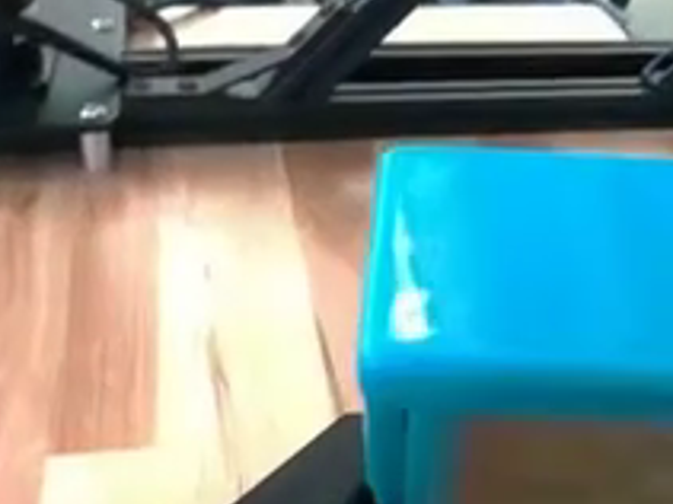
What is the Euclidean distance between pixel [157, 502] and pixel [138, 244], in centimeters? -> 14.4 centimetres
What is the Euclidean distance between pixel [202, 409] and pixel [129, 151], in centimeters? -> 18.8 centimetres
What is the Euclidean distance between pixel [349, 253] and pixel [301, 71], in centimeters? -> 11.4 centimetres
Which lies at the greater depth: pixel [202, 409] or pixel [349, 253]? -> pixel [349, 253]
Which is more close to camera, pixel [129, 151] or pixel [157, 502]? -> pixel [157, 502]
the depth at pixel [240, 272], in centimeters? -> 40.7 centimetres
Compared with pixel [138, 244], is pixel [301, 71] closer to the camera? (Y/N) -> N
